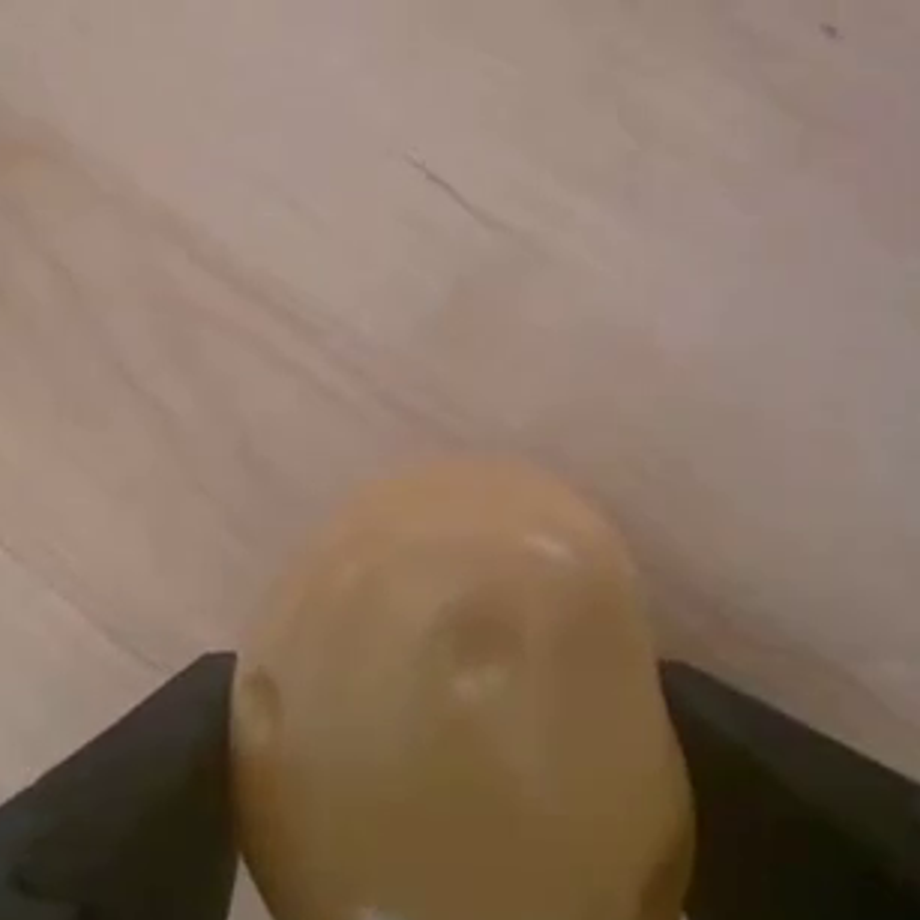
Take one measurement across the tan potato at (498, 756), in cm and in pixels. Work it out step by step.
Physical span: about 3.9 cm
Endpoints: (234, 770), (680, 748)
Apparent span = sqrt((680 - 234)^2 + (770 - 748)^2) = 447 px
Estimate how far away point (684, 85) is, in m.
0.105
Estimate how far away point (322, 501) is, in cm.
11.3
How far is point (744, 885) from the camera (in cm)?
8.6
